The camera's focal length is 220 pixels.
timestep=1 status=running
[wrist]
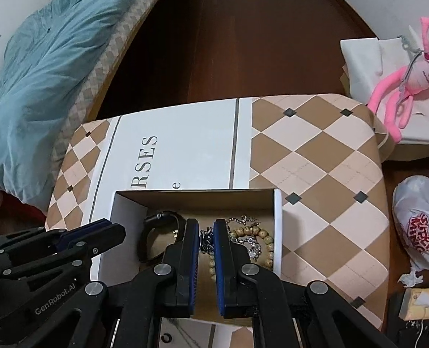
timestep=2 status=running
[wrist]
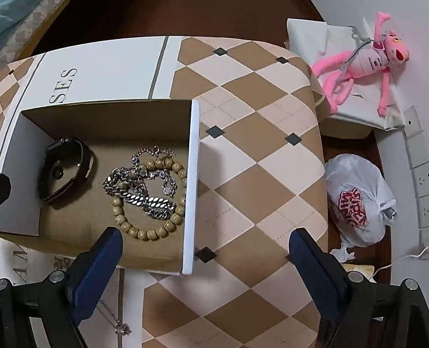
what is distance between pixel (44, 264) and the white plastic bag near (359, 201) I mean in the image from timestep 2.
64cm
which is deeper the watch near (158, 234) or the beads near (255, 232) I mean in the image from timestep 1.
the watch
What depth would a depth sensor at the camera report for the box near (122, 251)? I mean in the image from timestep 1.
24cm
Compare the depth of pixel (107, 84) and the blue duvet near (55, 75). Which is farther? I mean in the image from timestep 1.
pixel (107, 84)
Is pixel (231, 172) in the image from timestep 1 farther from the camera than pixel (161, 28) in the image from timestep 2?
no
